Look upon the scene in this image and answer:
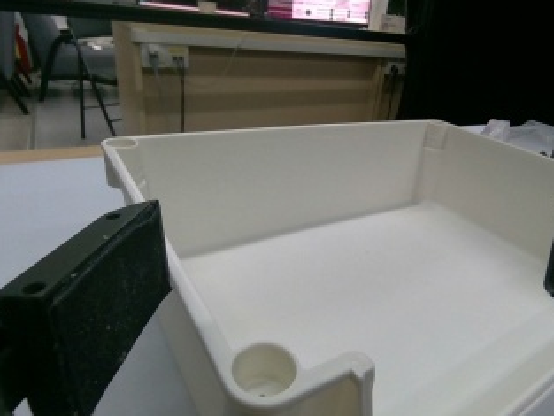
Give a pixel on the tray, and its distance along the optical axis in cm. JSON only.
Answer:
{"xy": [296, 181], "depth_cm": 29.7}

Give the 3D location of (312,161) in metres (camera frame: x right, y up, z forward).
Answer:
(0.028, 0.036, 0.298)

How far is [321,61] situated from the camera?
5.551 feet

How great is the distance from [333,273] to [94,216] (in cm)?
19.8

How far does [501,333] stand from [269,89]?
1.569 metres

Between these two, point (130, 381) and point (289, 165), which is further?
point (289, 165)

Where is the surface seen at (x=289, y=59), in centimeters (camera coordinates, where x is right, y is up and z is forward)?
(5.5, 63.3, 163.5)

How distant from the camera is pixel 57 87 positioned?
334.4cm

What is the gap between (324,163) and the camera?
11.98 inches

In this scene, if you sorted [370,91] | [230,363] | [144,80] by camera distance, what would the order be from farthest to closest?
[370,91] > [144,80] > [230,363]

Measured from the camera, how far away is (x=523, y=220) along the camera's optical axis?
0.295m

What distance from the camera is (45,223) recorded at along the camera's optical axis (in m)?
0.313

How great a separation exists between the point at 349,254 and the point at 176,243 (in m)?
0.125

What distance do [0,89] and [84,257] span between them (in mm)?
3702

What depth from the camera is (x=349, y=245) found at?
0.299 metres

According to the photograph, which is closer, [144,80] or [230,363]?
[230,363]

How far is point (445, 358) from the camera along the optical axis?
20.3 centimetres

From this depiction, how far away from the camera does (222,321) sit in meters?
0.226
